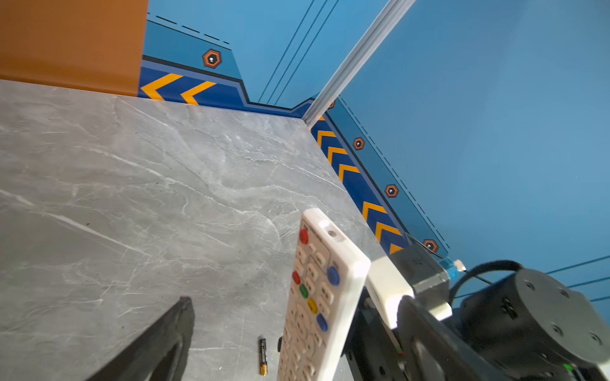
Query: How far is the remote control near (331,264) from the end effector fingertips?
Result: around 27 millimetres
